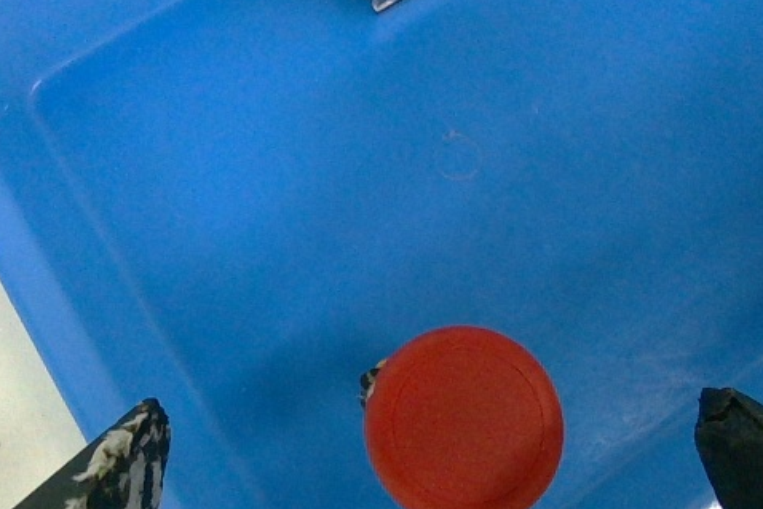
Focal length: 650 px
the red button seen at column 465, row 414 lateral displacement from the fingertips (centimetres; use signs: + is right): +0.6
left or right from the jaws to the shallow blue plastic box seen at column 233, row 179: left
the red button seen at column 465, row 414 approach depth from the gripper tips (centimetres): 1.4
